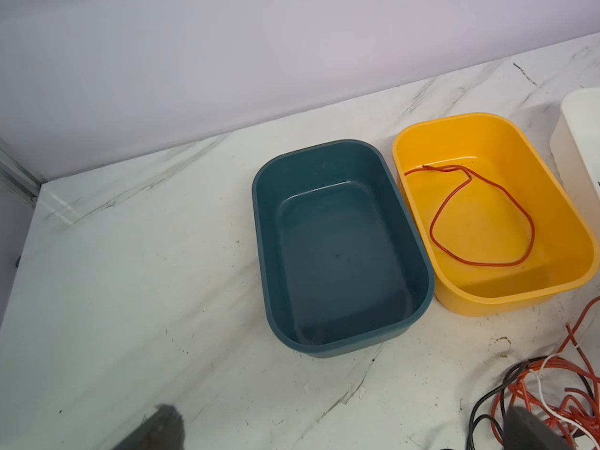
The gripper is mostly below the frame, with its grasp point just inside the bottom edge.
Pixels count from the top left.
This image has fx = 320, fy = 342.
the yellow bin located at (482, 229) separation from fingertips (inches)	14.1
